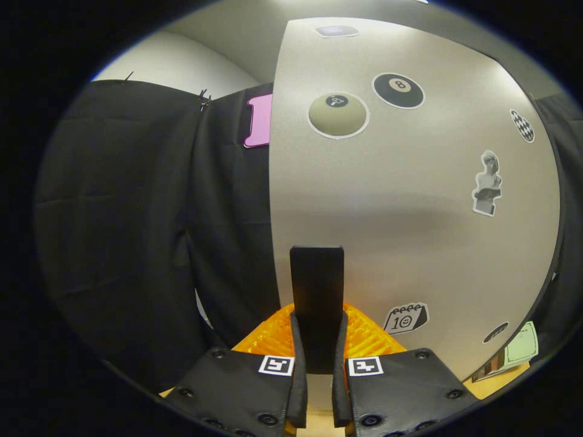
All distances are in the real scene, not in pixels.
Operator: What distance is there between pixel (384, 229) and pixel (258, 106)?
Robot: The real-world distance between pixel (384, 229) and pixel (258, 106) is approximately 85.2cm.
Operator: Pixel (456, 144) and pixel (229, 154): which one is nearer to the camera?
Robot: In the comparison between pixel (456, 144) and pixel (229, 154), the closer to the camera is pixel (456, 144).
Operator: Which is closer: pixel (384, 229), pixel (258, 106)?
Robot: Pixel (384, 229) and pixel (258, 106) differ in depth, and the closer of them is pixel (384, 229).
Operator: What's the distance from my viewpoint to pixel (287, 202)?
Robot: The z-distance from the camera to pixel (287, 202) is 14.3cm.
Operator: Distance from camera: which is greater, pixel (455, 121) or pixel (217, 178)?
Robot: Between pixel (455, 121) and pixel (217, 178), the object deeper in the scene is pixel (217, 178).
